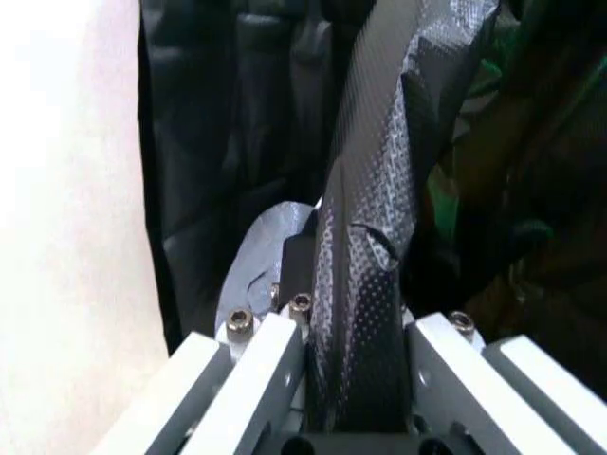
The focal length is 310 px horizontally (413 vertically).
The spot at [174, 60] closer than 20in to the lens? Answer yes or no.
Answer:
yes
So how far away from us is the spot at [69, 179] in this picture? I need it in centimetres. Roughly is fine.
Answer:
25cm
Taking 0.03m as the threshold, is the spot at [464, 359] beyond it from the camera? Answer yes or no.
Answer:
yes
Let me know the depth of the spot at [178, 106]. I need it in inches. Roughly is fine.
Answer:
8in
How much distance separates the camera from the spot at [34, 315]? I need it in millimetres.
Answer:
260mm
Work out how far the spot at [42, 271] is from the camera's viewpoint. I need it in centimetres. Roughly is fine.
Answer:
25cm
